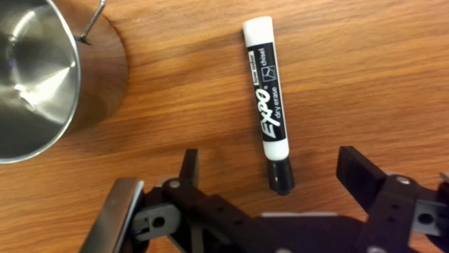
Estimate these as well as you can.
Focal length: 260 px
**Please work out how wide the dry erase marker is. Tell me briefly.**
Width-wise, the dry erase marker comes in at 1.7 cm.

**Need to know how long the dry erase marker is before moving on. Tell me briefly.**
The span of the dry erase marker along its longest direction is 12.0 cm.

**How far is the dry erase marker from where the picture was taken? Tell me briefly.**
The dry erase marker sits 15.7 cm from the camera.

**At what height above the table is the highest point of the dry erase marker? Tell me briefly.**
The top of the dry erase marker is 1.7 cm above the table.

